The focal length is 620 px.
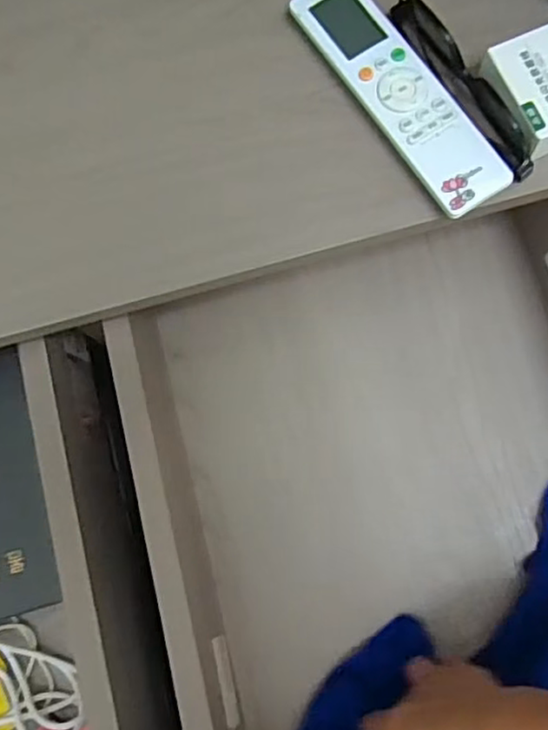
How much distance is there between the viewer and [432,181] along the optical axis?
380 millimetres

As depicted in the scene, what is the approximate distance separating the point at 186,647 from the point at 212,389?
7.73 inches

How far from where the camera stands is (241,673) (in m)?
0.478

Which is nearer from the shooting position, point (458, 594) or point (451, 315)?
point (458, 594)

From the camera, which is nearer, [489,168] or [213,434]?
[489,168]

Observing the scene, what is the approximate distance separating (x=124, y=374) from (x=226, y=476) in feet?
0.430

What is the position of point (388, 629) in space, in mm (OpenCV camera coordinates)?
(88, 203, 473)

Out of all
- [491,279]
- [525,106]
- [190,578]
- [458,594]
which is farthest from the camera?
[491,279]

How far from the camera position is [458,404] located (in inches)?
20.01

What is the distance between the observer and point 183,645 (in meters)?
0.397

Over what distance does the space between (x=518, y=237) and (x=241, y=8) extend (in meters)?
0.285

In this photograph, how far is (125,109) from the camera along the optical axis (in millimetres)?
433

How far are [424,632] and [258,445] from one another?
0.192 m

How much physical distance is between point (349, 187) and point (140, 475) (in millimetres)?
238

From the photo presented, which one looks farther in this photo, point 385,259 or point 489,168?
point 385,259

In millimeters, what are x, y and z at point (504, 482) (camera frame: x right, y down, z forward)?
(186, 95, 488)

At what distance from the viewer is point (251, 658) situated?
482 millimetres

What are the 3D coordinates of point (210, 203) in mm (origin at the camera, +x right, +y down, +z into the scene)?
(-43, -112, 430)

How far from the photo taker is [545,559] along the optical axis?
1.538 ft

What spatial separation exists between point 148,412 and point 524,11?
38.2 cm

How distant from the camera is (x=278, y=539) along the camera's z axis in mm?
504

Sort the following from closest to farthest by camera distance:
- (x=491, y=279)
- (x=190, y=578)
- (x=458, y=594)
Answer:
(x=190, y=578)
(x=458, y=594)
(x=491, y=279)

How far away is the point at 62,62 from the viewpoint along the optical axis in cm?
44.6
